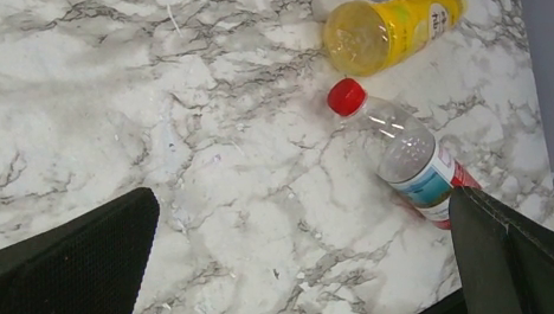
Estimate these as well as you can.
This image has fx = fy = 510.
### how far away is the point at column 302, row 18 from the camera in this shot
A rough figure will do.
18 in

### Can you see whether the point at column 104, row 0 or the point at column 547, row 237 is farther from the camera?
the point at column 104, row 0

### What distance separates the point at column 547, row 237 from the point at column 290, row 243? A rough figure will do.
14 in

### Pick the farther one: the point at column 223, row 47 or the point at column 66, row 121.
the point at column 223, row 47

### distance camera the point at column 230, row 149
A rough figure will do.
16 in

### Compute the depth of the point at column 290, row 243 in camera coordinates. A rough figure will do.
17 in

